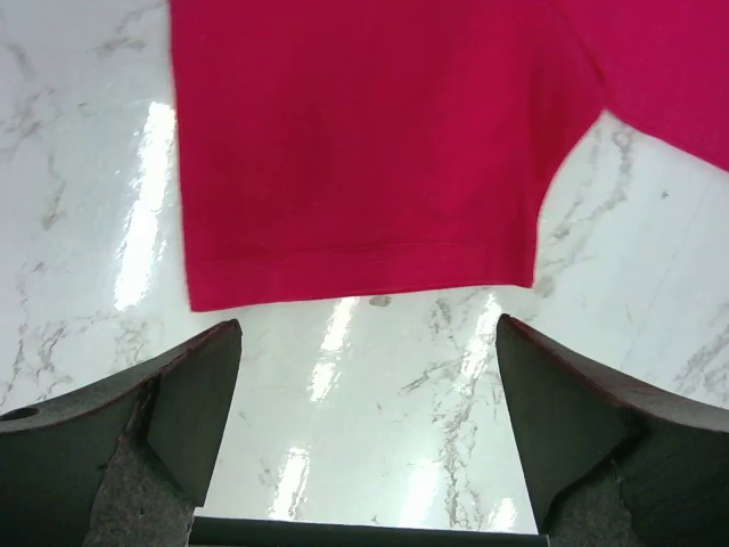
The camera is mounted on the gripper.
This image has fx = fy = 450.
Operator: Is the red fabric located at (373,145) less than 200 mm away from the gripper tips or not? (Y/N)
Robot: Y.
